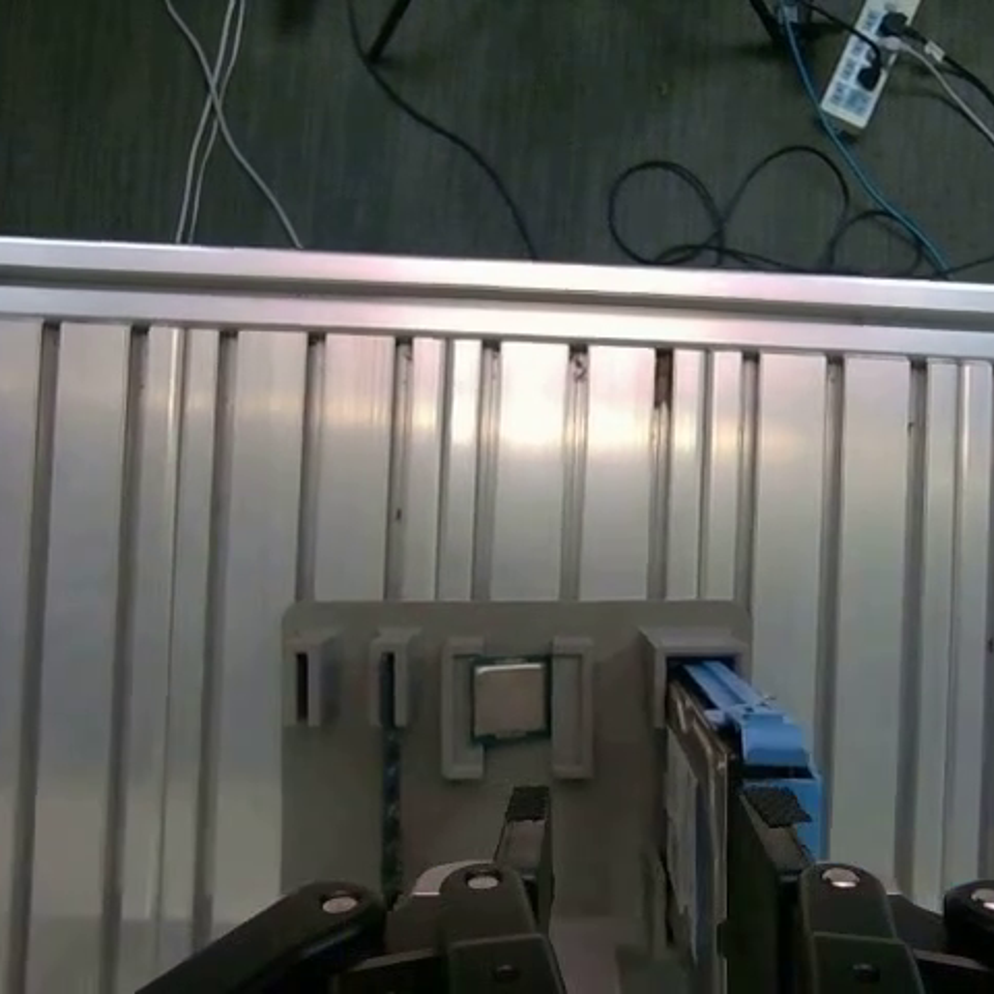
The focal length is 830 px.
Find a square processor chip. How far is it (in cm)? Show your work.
Pixel: (500, 698)
Opposite edges: (510, 663), (510, 738)
Size in the image = 738 - 663 = 75 px
True size ≈ 3.2 cm
Depth = focal length * true size / size in the image = 830 * 3.2 / 75 = 35.4 cm
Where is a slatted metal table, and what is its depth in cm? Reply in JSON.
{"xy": [972, 624], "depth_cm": 38.3}
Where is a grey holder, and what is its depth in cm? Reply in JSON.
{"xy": [609, 831], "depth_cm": 36.4}
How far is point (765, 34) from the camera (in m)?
1.247
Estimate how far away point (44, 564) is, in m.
0.372
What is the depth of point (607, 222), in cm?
123.7
